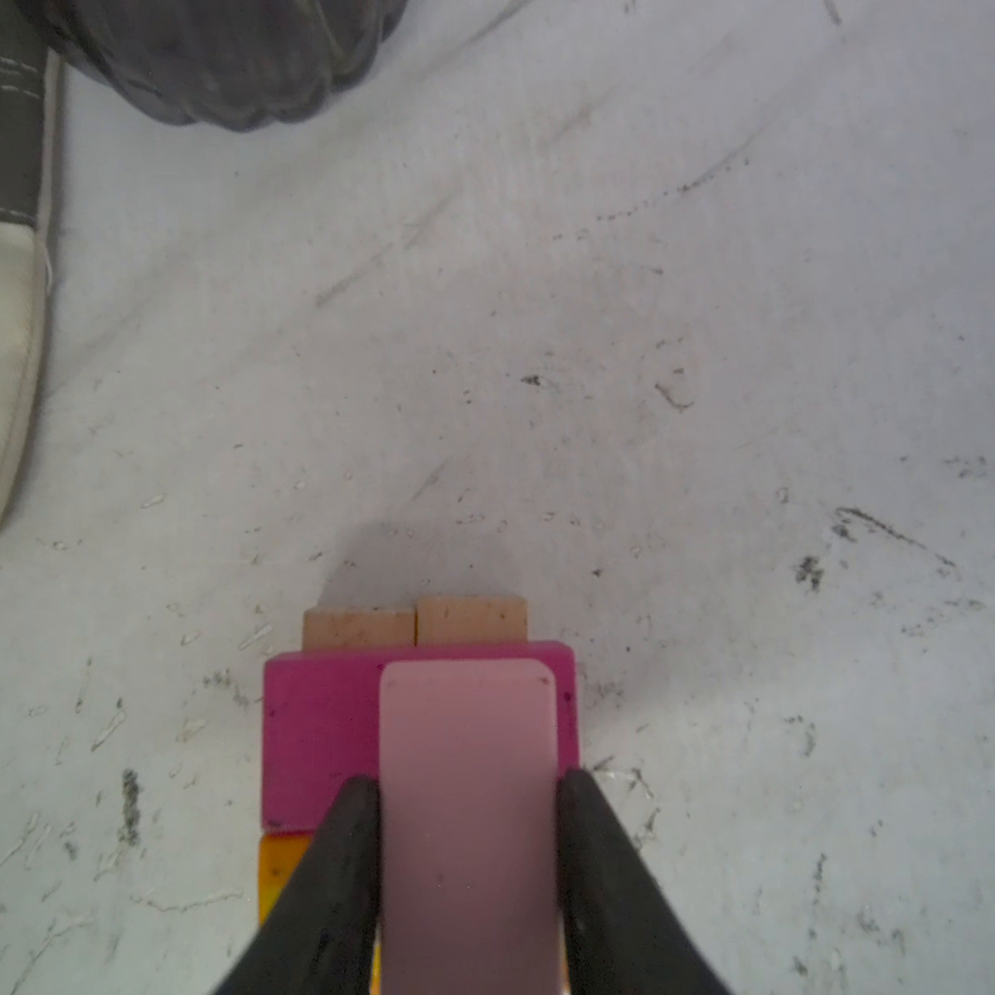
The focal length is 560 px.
Q1. For alignment with the magenta block seen at [317, 732], would you move the gripper left or right?
A1. left

Q2. Please say distance from gripper finger tip until the pale pink bar seen at [467, 724].
A2. 1.2 cm

Q3. How far must I push the gripper forward so the fingertips line up with the magenta block seen at [317, 732]?
A3. 1.3 cm

